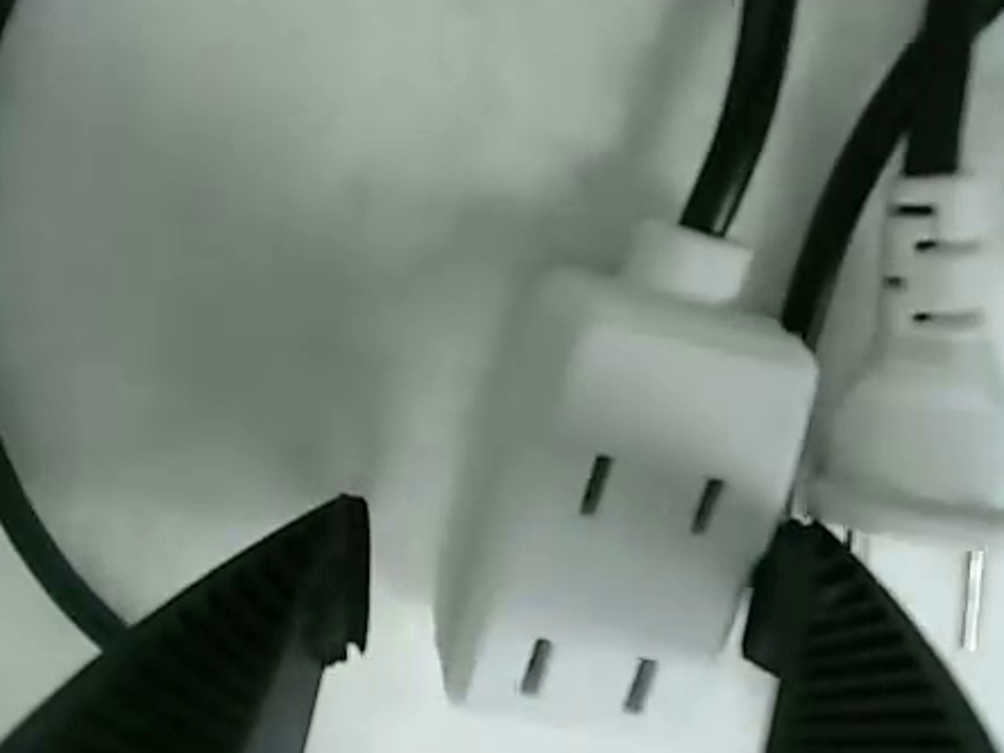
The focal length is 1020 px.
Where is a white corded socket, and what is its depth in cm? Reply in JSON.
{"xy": [637, 445], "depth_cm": 11.7}
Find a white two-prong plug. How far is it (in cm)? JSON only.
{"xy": [923, 457], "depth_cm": 12.6}
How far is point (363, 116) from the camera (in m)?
0.118
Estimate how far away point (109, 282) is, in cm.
12.3
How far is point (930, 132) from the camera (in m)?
0.117
